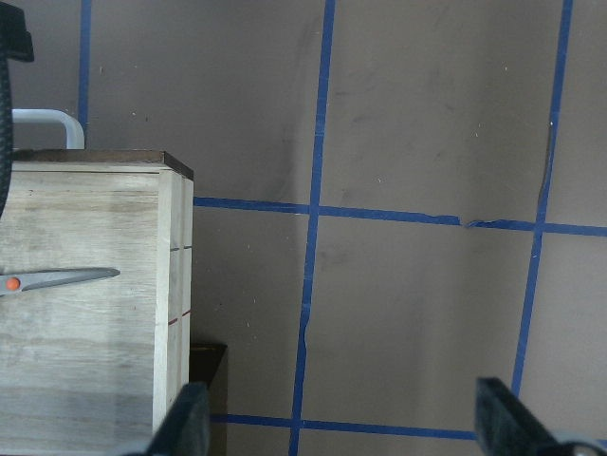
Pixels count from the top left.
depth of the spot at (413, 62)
Around 44.1cm.
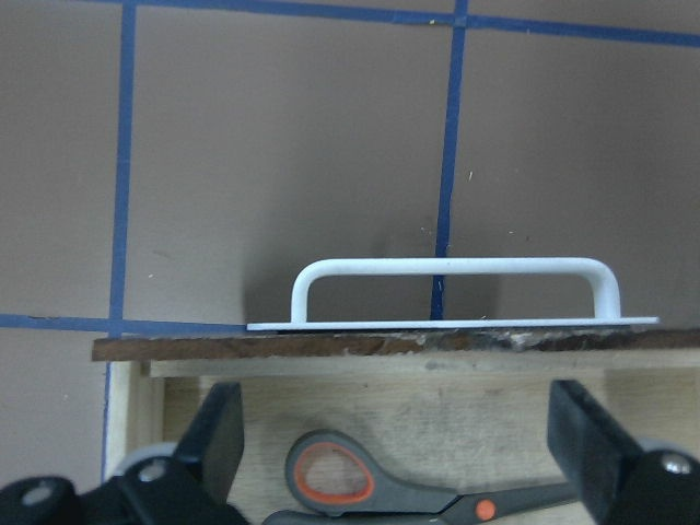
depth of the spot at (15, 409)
Around 37.7cm.
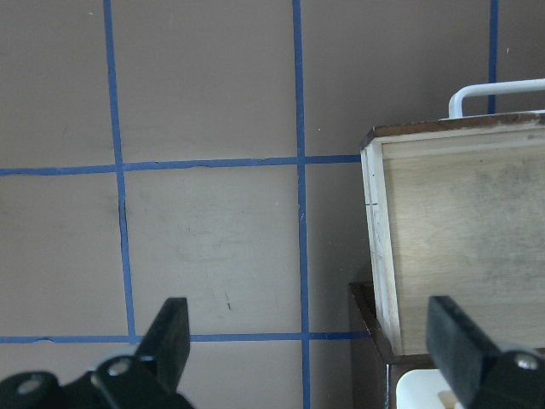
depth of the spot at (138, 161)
Around 51.9cm.
